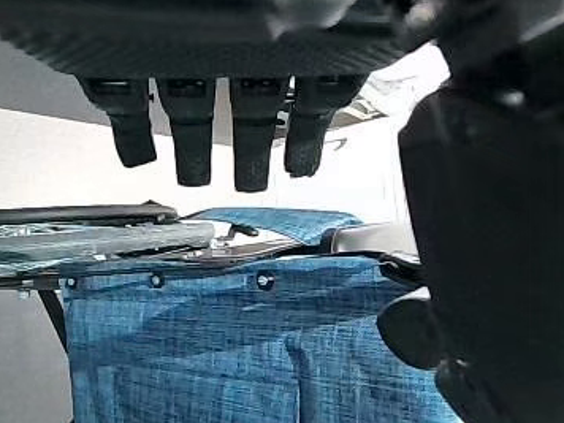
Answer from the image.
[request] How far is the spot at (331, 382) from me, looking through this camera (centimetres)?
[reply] approximately 36.4 cm
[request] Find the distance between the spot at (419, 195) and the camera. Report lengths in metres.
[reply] approximately 0.079 m
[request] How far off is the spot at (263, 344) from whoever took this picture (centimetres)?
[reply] approximately 40.1 cm
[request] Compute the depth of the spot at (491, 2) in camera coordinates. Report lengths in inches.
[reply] approximately 2.5 in
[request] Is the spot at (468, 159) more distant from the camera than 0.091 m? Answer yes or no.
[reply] no
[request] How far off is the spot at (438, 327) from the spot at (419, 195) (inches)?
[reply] approximately 1.0 in
